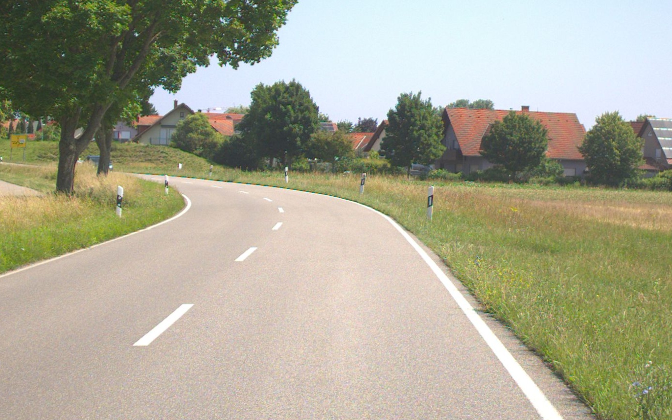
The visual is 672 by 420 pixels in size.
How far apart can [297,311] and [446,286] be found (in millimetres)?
3925

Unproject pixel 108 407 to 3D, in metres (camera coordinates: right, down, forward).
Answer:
(-1.40, 1.20, 10.36)

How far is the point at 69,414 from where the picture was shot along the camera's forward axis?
1013cm

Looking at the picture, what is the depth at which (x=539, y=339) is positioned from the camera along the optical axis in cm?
1400

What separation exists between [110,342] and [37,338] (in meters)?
0.81

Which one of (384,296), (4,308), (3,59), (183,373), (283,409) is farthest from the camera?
(3,59)

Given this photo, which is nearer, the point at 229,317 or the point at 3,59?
the point at 229,317

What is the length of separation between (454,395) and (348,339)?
3.46 metres

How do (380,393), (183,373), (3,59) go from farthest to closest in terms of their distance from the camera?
(3,59) > (183,373) > (380,393)

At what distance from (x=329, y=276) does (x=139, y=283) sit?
268 centimetres

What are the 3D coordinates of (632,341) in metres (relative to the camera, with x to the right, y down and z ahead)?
(2.25, 0.99, 12.68)

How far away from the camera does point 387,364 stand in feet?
41.3

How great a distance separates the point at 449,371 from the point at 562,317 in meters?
1.80

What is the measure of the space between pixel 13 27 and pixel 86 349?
32.9 m

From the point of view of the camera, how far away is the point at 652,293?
18.6 m

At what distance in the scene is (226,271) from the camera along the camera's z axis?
22.7 metres

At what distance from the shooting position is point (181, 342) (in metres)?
14.1

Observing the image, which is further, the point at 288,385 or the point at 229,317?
the point at 229,317

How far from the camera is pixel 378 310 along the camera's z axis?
56.0ft

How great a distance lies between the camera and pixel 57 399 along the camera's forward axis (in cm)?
1073

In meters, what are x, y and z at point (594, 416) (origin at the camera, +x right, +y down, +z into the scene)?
(1.55, 1.23, 10.07)

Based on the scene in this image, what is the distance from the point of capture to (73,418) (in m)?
10.1

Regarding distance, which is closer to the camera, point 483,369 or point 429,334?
point 483,369
